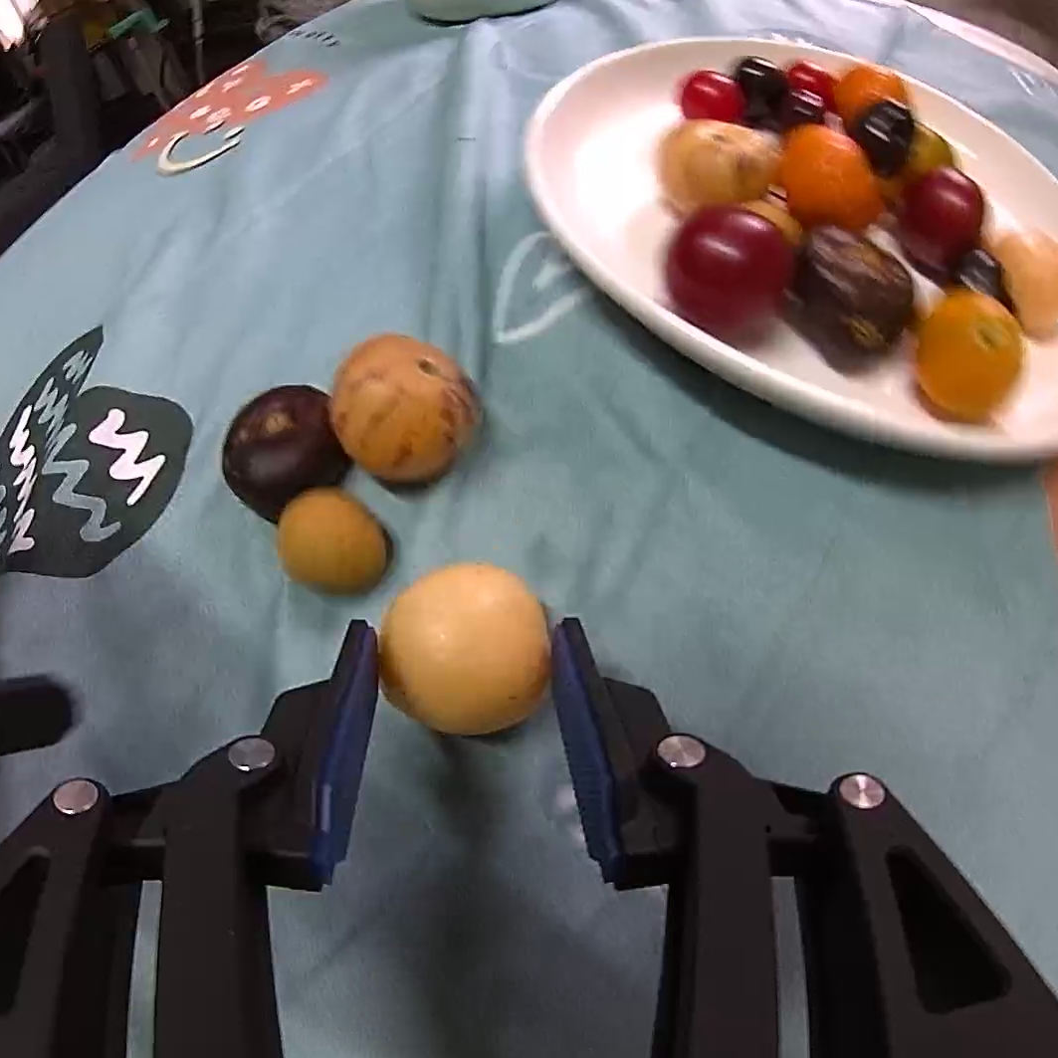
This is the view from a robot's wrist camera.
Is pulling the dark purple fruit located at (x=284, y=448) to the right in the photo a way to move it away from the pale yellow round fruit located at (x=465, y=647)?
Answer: no
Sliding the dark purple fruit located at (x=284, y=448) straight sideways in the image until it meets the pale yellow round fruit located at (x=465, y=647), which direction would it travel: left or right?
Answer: right
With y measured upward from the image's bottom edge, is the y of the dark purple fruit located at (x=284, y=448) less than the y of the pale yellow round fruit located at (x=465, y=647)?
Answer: no
